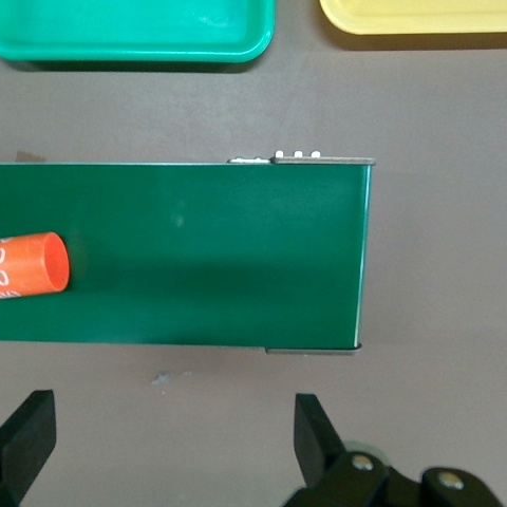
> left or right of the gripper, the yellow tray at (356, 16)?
right
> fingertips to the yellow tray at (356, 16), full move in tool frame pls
right 0.136 m, up 0.234 m, forward 0.195 m
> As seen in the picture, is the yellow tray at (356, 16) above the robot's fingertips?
yes
